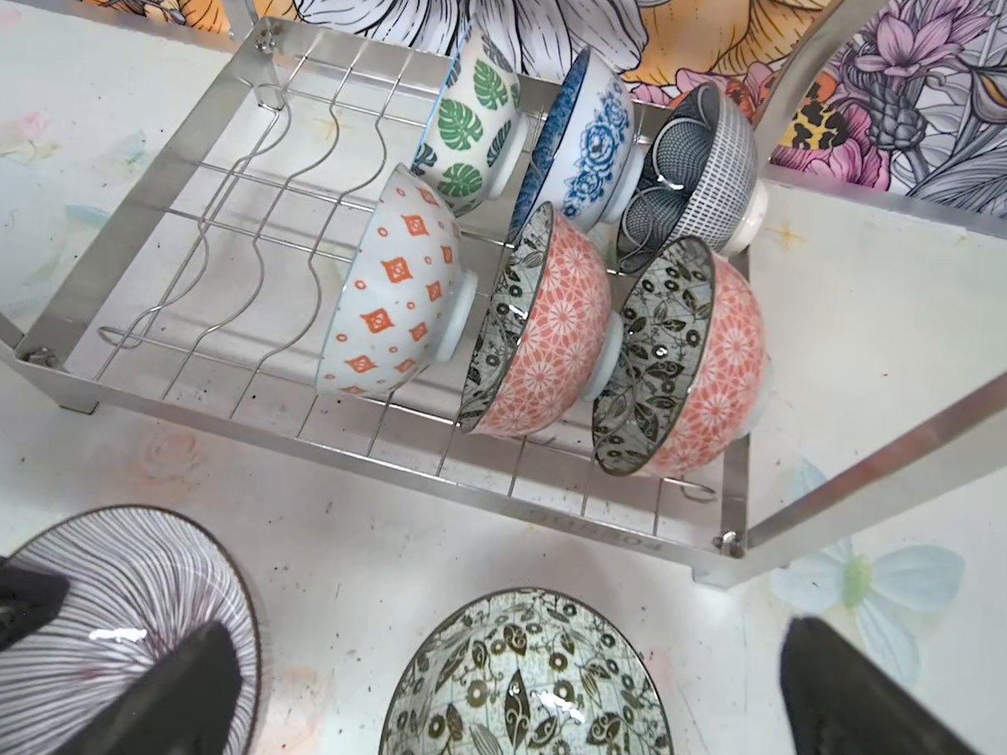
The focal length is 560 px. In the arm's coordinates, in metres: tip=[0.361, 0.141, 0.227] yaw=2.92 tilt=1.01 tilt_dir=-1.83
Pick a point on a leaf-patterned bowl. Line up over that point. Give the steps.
Leaf-patterned bowl: pixel (523, 713)
Going straight down, the gripper lands at: (480, 678)
Offset right in the picture ≈ 0.020 m
Offset up in the picture ≈ -0.013 m
Picture right, in the arm's axes = (cos(yaw), sin(yaw)) = (cos(2.92), sin(2.92)) = (-0.976, 0.220)
Picture up, in the arm's axes = (-sin(yaw), cos(yaw)) = (-0.220, -0.976)
Move = offset right × picture right + offset up × picture up = 0.020 × (-0.976, 0.220) + (-0.013) × (-0.220, -0.976) = (-0.017, 0.017) m
Target = tip + move = (0.361, 0.141) + (-0.017, 0.017) = (0.344, 0.158) m
Distance to move = √((-0.017)² + 0.017²) = 0.024 m
Lined up before the move (within 0.02 m)? 0.024 ≥ 0.02, so no
